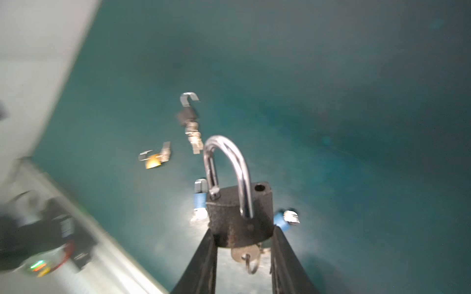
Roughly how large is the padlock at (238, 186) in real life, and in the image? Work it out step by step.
Physical size ≈ 4.7 cm
Opposite edges: (236, 146), (241, 246)
Size in pixels = √((241 - 236)² + (246 - 146)²) = 100 px
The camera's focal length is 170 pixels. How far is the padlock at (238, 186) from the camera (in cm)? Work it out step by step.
Distance = focal length × physical size / size in pixels = 170 × 4.7 / 100 = 8.0 cm
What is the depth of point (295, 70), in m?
0.293
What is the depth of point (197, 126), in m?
0.334
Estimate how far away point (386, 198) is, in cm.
22.5
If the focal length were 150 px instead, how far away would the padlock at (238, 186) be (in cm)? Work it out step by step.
Distance = focal length × physical size / size in pixels = 150 × 4.7 / 100 = 7.0 cm
